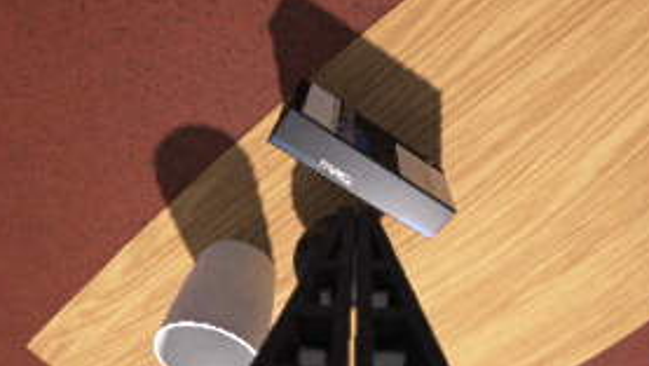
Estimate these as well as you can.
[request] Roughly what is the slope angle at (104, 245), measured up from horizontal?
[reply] 0 deg
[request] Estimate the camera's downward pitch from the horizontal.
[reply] 60 deg
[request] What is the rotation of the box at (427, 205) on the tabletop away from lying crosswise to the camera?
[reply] 33 deg
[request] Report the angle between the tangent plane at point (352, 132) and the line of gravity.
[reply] 1 deg
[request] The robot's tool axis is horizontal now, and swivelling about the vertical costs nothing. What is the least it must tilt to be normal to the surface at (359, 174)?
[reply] 90 deg
